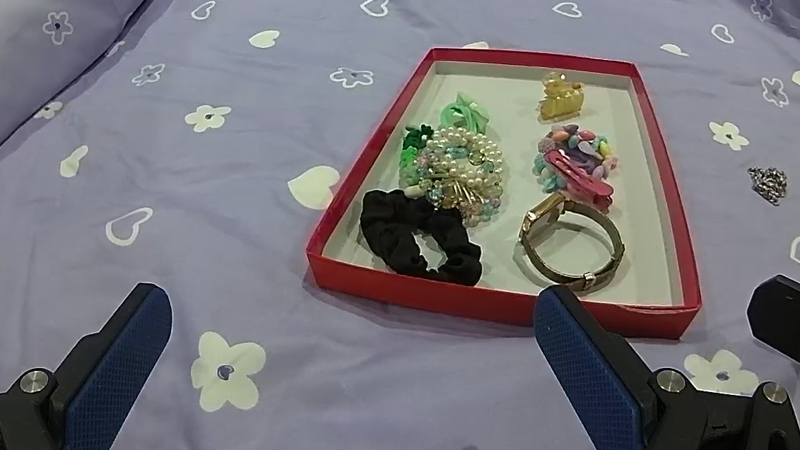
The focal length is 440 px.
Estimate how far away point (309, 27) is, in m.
0.51
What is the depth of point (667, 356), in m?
0.15
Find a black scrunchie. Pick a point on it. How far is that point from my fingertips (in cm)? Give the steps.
Where the fingertips would meet: at (351, 277), depth ≈ 13.1 cm
Black scrunchie: at (390, 217), depth ≈ 26.2 cm
Ahead = object depth - fingertip depth = 26.2 - 13.1 = 13.1 cm
Right of the fingertips ≈ 2.3 cm
Down from the fingertips ≈ -0.2 cm
Distance = √(ahead² + right² + down²) = √(13.1² + 2.3² + (-0.2)²) = 13.3 cm
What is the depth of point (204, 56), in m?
0.48
